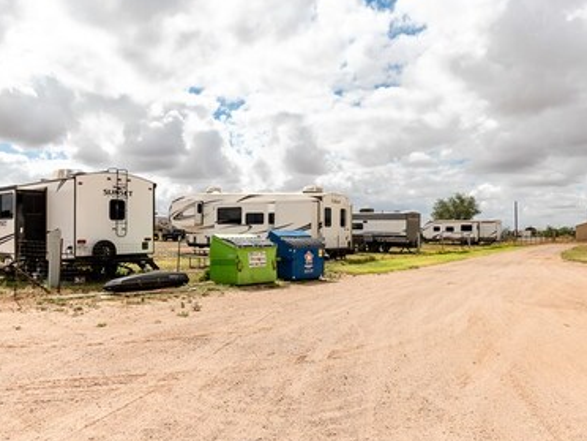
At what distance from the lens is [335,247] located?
25.6 m

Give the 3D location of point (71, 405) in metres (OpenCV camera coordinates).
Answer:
(-2.26, 1.89, 5.20)

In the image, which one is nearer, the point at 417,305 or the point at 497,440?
the point at 497,440

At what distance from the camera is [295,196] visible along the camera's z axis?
24051mm

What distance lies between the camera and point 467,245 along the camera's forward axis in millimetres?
56442

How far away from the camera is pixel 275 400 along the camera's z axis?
5492 millimetres

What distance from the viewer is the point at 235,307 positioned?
1160 centimetres

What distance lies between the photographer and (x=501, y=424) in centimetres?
493

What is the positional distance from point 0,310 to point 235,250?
6557 millimetres

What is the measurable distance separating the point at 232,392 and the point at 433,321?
216 inches

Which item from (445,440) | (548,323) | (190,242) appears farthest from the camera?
(190,242)

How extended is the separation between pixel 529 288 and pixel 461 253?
73.9 ft

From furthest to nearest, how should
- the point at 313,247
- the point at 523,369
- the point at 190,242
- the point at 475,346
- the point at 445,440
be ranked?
the point at 190,242 → the point at 313,247 → the point at 475,346 → the point at 523,369 → the point at 445,440

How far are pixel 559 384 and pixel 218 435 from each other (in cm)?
412

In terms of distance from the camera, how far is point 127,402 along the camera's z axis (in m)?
5.32

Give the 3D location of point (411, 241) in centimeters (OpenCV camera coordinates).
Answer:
(826, 148, 3697)

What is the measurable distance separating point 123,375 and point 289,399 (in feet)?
7.04

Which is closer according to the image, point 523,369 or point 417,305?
point 523,369

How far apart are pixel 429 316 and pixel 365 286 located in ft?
16.7

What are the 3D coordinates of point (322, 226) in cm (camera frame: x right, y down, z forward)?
(135, 32, 2444)

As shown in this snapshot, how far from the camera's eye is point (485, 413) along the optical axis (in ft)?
17.1

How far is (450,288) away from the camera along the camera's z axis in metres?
15.2

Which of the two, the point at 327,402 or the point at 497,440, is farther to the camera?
the point at 327,402
